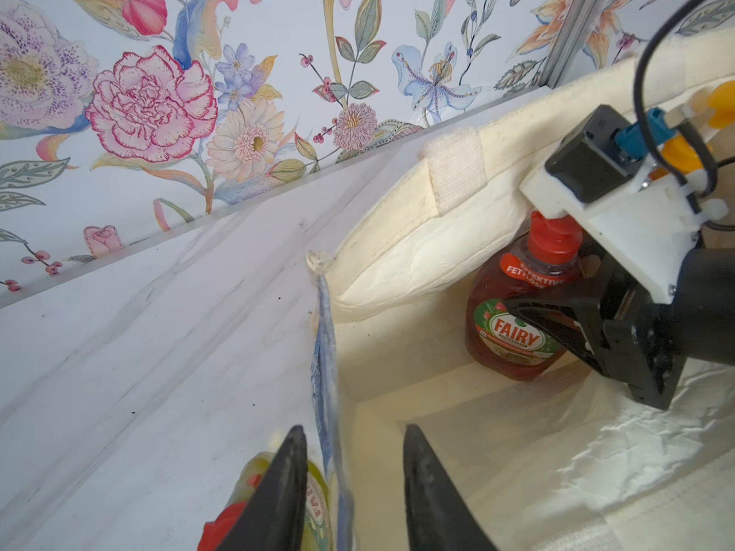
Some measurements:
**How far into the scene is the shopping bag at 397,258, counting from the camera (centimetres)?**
20.7 cm

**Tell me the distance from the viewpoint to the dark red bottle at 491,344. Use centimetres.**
29.2 cm

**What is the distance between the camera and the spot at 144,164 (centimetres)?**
41.4 cm

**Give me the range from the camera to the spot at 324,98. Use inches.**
18.9 in

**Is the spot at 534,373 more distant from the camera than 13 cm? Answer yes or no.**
Yes

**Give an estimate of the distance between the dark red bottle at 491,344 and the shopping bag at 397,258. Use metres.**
0.145 m

